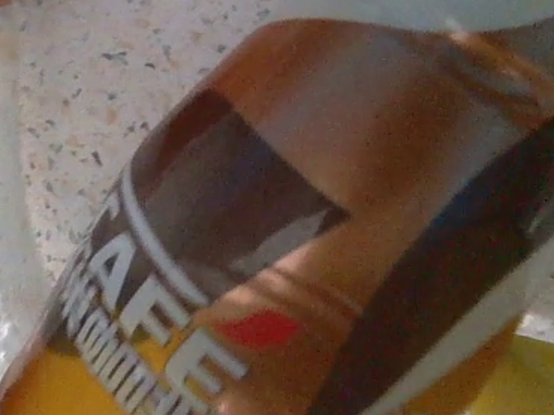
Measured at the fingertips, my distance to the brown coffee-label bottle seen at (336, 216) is 1.7 in.
